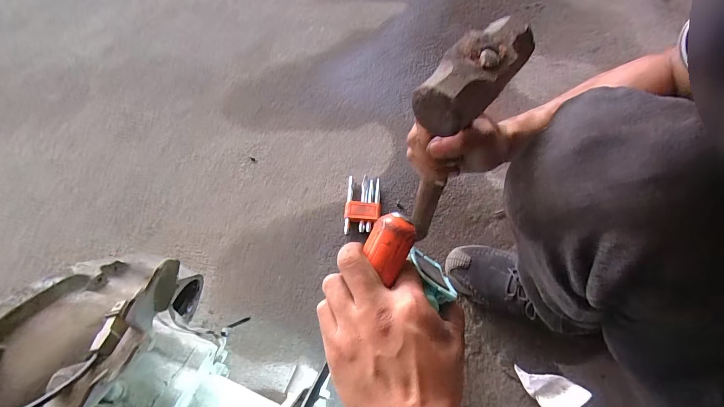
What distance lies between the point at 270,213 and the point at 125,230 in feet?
0.840

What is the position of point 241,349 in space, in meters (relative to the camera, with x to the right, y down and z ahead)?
(-0.189, 0.229, 0.549)

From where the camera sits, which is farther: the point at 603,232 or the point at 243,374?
the point at 243,374

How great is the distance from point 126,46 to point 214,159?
1.331ft

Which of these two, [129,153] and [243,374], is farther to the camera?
[129,153]

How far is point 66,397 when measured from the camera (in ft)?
0.900

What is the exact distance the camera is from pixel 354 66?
2.922ft

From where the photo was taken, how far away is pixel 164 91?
78.8cm

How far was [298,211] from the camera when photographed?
67.3cm

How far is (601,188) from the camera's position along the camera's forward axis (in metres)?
0.210

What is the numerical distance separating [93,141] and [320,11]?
0.672m

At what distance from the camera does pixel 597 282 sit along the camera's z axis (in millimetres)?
237

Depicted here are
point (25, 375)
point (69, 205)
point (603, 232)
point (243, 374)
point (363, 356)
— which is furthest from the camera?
point (69, 205)

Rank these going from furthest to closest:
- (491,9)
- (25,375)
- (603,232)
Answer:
(491,9) > (25,375) > (603,232)

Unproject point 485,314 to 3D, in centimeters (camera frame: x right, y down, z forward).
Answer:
(21.1, 19.0, 59.6)

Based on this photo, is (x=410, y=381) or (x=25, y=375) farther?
(x=25, y=375)

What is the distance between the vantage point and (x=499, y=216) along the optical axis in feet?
2.278

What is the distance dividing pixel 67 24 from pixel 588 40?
4.516 feet

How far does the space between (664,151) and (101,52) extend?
1.069 metres

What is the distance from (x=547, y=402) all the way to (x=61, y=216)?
87.8 cm

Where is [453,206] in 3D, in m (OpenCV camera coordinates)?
(0.185, 0.007, 0.710)

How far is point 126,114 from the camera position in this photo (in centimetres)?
75.7

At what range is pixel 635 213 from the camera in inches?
7.85
